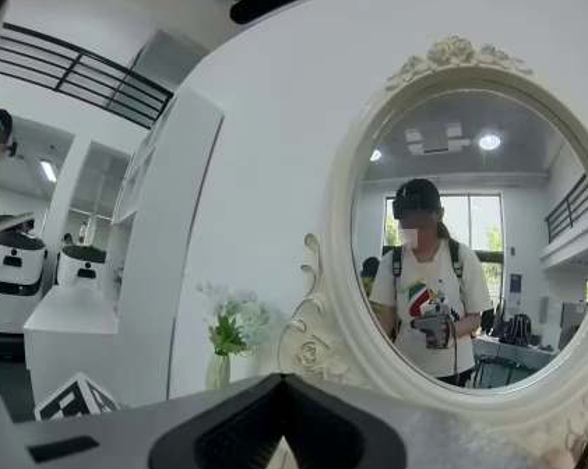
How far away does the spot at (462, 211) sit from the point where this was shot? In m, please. 0.303 metres, roughly.
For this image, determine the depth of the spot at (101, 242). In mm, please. The camera is 2690 millimetres from the spot at (101, 242).
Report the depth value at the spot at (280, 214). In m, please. Around 0.531 metres.
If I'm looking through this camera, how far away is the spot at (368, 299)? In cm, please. It's 33.7 centimetres away.
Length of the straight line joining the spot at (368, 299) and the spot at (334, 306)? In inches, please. Roughly 2.3 inches in a straight line.
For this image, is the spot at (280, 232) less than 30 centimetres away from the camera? No.
